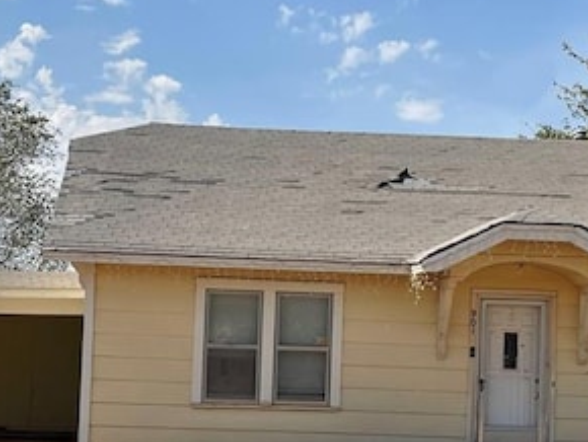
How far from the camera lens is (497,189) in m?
15.3

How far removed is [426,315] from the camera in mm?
13085

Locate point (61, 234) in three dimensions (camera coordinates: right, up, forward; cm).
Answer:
(-275, -16, 1283)

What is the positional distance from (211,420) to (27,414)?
30.0 feet

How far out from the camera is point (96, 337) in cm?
1292

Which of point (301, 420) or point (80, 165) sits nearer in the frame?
point (301, 420)

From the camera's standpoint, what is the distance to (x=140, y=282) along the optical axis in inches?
512

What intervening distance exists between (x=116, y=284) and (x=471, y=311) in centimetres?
434

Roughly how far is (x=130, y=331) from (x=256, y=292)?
1592 millimetres

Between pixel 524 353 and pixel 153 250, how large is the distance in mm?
4748

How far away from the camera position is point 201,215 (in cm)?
1389

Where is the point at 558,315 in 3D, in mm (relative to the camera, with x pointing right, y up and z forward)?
(3265, -1161, 13148)

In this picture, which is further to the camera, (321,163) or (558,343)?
(321,163)

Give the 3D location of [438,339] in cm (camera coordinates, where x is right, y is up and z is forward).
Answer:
(176, -144, 1295)

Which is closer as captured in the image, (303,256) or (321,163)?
(303,256)

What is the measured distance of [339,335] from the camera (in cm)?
1304

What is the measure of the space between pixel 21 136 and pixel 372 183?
21.9 meters

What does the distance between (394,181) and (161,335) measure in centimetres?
440

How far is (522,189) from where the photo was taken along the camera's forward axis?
15.3 metres

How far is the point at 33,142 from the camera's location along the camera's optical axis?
3522cm

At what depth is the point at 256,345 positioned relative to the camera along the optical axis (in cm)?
1308
